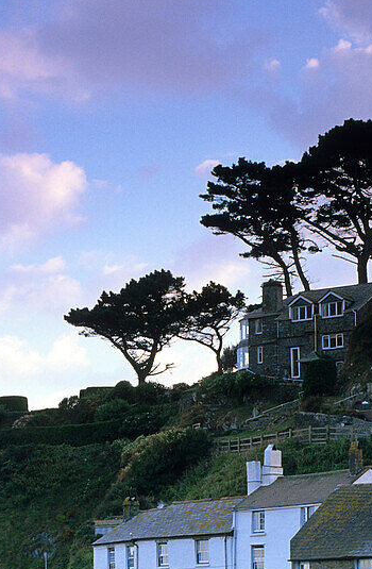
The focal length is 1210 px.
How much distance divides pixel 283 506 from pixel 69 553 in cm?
2312

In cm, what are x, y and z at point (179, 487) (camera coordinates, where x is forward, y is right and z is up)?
(7300, -42, -1235)

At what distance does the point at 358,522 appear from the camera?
44.8m

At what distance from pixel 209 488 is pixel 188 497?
174 cm

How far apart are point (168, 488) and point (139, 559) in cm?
1185

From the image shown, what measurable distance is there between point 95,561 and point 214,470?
33.8 feet

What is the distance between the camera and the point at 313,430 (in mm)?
67134

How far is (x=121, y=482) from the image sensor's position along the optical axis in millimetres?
76694

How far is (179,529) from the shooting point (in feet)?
199

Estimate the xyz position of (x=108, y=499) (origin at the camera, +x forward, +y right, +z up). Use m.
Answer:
(76.68, -4.93, -13.72)

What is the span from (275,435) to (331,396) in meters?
8.61

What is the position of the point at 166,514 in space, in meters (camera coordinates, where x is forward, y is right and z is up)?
(63.68, -1.05, -12.20)

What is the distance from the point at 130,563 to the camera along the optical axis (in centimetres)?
6320

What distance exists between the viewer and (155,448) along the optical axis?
75.8m

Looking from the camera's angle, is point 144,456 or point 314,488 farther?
point 144,456

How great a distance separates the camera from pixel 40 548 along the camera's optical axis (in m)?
76.5

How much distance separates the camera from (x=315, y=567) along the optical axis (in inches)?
1750

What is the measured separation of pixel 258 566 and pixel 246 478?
37.4 feet

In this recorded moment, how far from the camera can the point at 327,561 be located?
43787 mm
